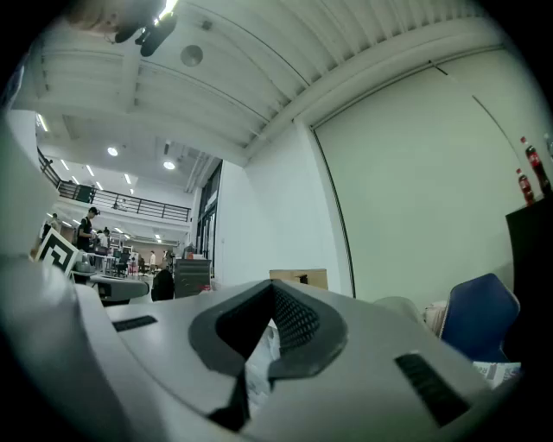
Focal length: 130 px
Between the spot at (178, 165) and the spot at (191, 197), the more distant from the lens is the spot at (191, 197).
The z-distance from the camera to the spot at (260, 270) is 4.6 ft.
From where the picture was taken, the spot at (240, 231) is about 6.1 ft away.
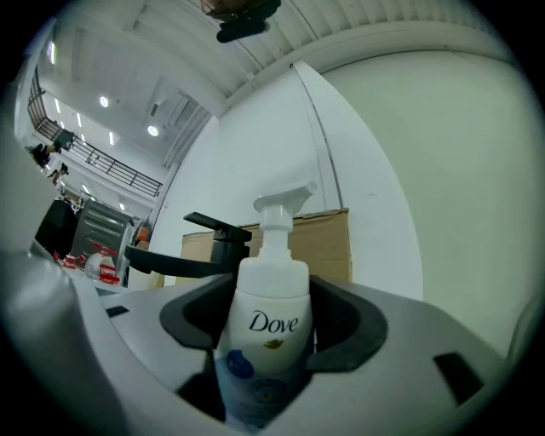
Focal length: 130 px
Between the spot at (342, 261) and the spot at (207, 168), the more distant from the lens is the spot at (207, 168).
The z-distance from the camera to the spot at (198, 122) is 10.9 ft.
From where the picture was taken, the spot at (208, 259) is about 1.1 ft away.
